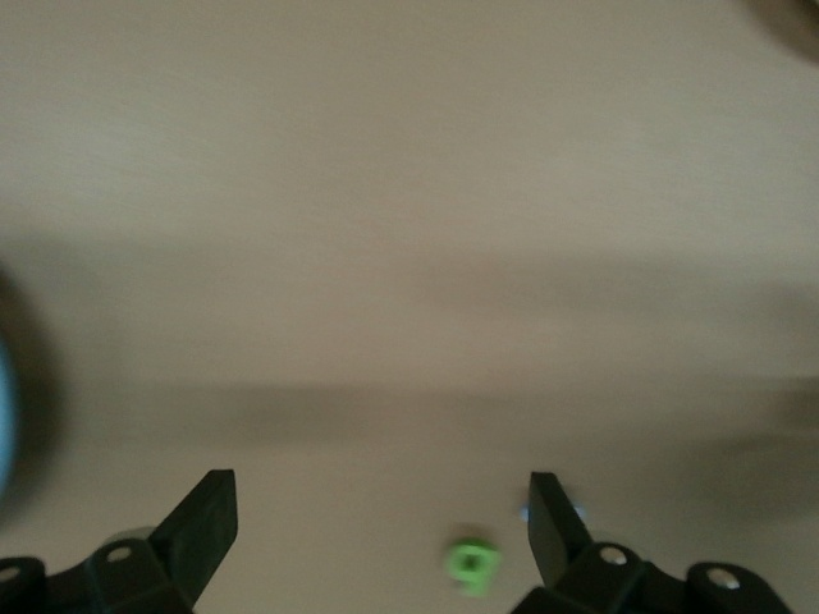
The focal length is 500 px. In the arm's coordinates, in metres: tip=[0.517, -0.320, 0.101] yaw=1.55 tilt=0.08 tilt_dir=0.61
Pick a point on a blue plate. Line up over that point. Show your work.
Blue plate: pixel (7, 384)
Going straight down, the gripper lands at: (385, 397)
Error right in the image ≈ -0.182 m
Error up in the image ≈ 0.019 m
Image right, in the arm's axes = (cos(yaw), sin(yaw)) = (cos(1.55), sin(1.55)) = (0.021, 1.000)
Image up, in the arm's axes = (-sin(yaw), cos(yaw)) = (-1.000, 0.021)
Move = error right × image right + error up × image up = -0.182 × (0.021, 1.000) + 0.019 × (-1.000, 0.021) = (-0.023, -0.182) m
Target = tip + move = (0.517, -0.320) + (-0.023, -0.182) = (0.494, -0.502) m
Length of the move = √((-0.023)² + (-0.182)²) = 0.183 m
Lined up to begin with (within 0.02 m)? 0.183 ≥ 0.02, so no
